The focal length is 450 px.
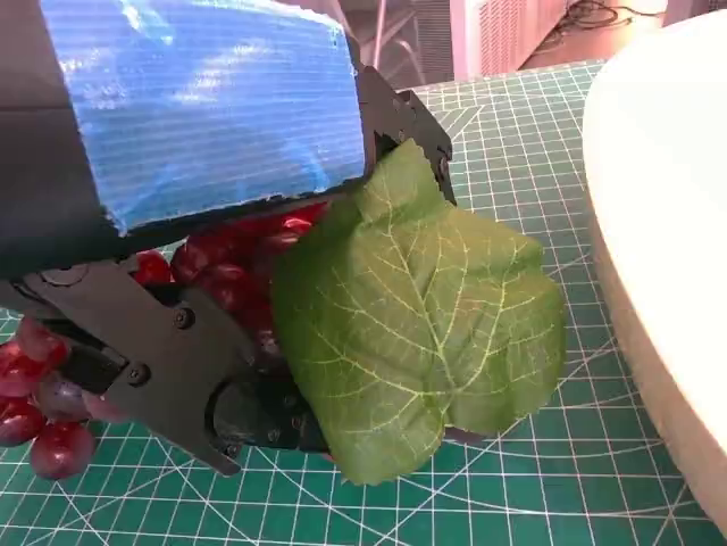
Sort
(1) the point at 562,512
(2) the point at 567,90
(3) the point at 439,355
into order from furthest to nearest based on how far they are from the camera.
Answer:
1. (2) the point at 567,90
2. (1) the point at 562,512
3. (3) the point at 439,355

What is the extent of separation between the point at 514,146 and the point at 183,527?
8.97 inches

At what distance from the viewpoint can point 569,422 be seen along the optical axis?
0.132 m

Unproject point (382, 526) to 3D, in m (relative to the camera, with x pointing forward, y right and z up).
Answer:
(0.123, 0.006, -0.069)

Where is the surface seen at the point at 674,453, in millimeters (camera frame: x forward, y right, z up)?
(93, 66, -37)

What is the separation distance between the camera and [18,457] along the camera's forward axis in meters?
0.163

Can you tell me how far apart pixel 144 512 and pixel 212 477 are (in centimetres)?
2.3

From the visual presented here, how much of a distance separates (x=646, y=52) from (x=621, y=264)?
0.111 meters

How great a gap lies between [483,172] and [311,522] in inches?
7.05

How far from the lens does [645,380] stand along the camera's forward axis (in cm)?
9.6

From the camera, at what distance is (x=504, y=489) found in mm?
123

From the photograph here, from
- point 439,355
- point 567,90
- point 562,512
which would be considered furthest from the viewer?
point 567,90

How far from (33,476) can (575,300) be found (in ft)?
0.670

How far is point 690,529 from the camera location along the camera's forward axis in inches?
4.23

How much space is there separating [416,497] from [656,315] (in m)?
0.080

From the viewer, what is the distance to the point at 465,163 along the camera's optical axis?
0.239 m

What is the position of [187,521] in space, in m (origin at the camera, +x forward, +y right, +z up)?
(0.134, -0.053, -0.075)

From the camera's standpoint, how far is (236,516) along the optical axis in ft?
0.434

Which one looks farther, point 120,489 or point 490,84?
point 490,84

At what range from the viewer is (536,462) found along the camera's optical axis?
0.413 feet

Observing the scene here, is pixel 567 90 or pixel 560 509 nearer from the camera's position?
pixel 560 509

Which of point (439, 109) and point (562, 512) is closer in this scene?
point (562, 512)

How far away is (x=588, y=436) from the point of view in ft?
0.420
